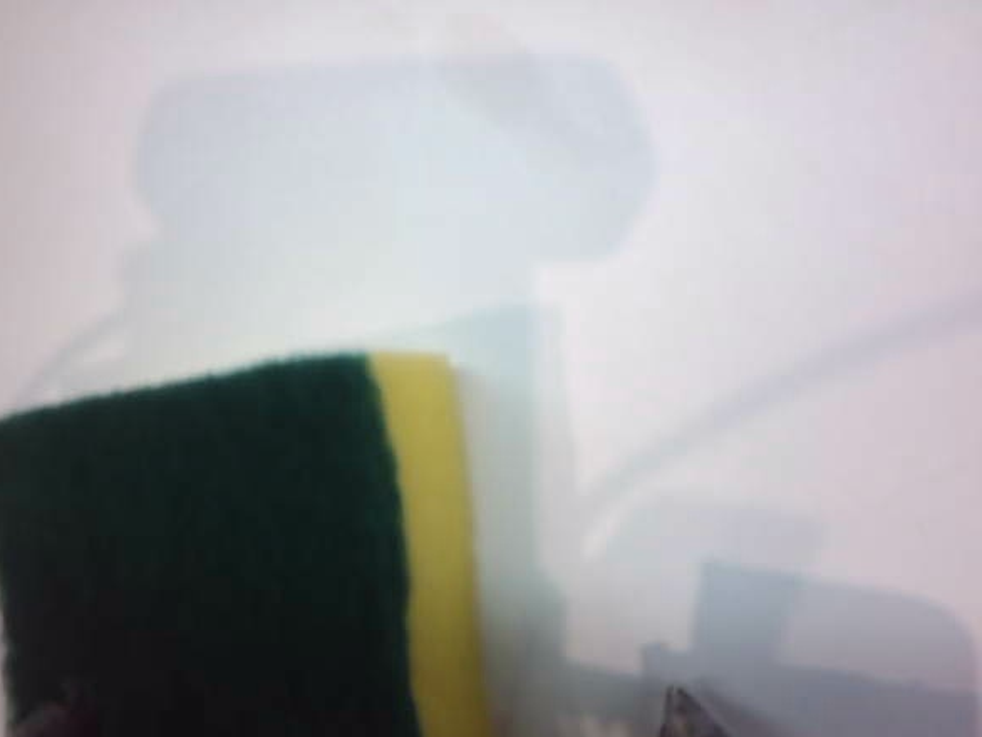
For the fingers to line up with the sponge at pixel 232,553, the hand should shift 2.2 centimetres left.
